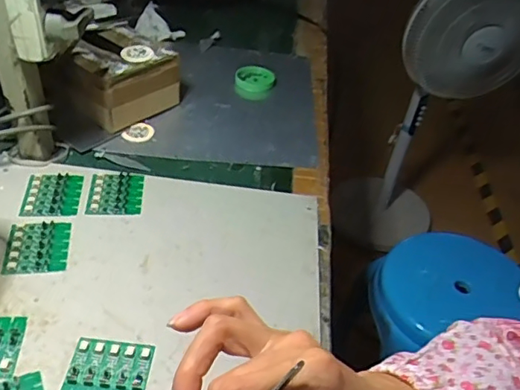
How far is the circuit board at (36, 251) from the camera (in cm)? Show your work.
Endpoints: (5, 248), (69, 248)
Physical size ~ 6.8 cm
Apparent size = 69 - 5 = 64 px
Focal length ~ 530 px
Depth = focal length * physical size / apparent size = 530 * 6.8 / 64 = 56.3 cm
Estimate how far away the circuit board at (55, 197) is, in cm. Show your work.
Endpoints: (24, 194), (80, 194)
Physical size ~ 6.6 cm
Apparent size = 80 - 24 = 56 px
Depth = focal length * physical size / apparent size = 530 * 6.6 / 56 = 62.5 cm
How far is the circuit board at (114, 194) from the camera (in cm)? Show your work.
Endpoints: (88, 194), (143, 194)
Physical size ~ 6.6 cm
Apparent size = 143 - 88 = 55 px
Depth = focal length * physical size / apparent size = 530 * 6.6 / 55 = 63.6 cm
